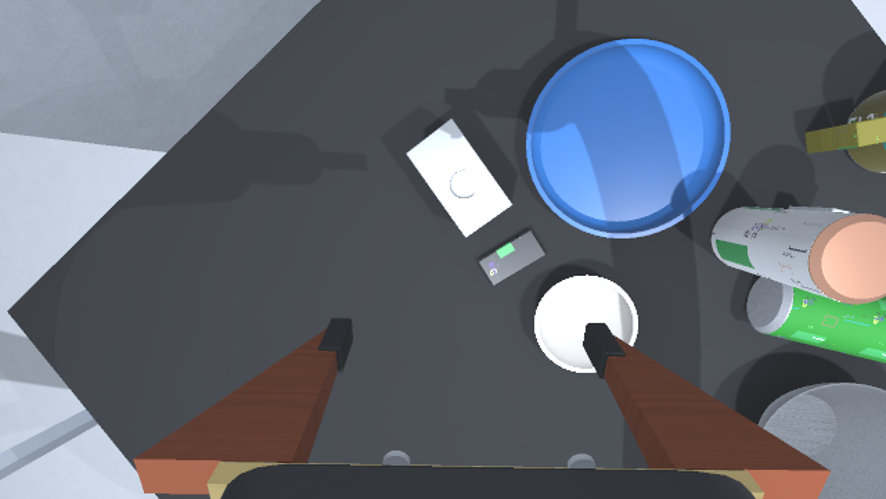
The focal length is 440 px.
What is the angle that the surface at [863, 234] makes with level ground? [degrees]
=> 0 degrees
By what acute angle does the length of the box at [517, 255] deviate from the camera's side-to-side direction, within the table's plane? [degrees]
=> 33 degrees
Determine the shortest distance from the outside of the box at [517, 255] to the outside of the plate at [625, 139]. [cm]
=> 3 centimeters
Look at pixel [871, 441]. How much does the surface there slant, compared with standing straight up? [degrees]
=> 35 degrees
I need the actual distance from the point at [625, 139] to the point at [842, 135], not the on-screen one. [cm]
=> 15 centimeters
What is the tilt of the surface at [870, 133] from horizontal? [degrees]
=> 0 degrees
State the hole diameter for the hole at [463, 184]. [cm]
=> 2 centimeters
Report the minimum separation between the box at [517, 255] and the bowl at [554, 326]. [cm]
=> 3 centimeters
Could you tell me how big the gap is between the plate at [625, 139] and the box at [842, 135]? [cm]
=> 7 centimeters
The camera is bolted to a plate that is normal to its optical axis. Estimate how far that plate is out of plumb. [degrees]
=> 79 degrees
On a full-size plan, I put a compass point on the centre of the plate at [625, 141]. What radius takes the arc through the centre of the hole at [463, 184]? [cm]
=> 14 centimeters
